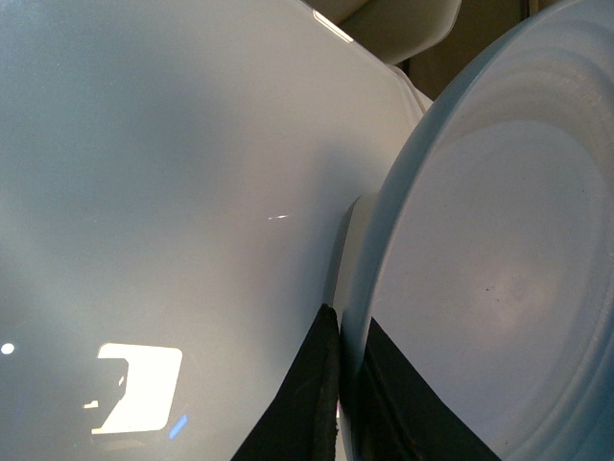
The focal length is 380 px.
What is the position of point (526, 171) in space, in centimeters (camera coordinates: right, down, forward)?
(8.1, -2.4, 14.1)

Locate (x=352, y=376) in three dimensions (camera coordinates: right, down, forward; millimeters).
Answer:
(10, 30, 83)

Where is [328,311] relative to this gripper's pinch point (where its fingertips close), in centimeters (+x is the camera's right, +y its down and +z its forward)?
(-0.4, -0.4, -1.1)

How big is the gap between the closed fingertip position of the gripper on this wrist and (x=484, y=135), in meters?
0.078

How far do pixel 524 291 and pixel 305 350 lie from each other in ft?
0.375

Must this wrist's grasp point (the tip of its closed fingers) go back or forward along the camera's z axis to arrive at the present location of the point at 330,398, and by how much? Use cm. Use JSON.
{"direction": "back", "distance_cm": 3.2}

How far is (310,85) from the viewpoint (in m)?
0.505

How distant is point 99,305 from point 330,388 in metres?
0.319

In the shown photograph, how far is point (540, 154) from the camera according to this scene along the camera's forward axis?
5.64 inches

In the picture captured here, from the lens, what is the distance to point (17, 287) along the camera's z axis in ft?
0.967

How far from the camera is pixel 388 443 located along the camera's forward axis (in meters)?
0.072

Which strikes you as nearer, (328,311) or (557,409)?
(328,311)

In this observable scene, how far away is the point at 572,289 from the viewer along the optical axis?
17.1 cm

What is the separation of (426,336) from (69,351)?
1.004 ft

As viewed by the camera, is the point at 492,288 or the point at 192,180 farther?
the point at 192,180

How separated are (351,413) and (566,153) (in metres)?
0.134

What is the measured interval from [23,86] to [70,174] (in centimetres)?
7.6

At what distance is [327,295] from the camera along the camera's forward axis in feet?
1.616

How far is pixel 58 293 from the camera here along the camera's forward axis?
0.311 m

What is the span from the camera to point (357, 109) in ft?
1.832

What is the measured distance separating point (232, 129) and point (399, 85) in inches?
13.15

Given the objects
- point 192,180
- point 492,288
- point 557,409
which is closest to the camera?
point 492,288

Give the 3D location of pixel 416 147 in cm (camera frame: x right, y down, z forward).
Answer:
(2.4, -1.9, 8.4)

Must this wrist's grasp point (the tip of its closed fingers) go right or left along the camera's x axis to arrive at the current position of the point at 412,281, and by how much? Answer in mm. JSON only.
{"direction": "right", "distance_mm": 24}

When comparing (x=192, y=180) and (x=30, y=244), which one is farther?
(x=192, y=180)

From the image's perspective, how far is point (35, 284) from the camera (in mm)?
302

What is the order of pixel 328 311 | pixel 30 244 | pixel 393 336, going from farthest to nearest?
pixel 30 244, pixel 393 336, pixel 328 311
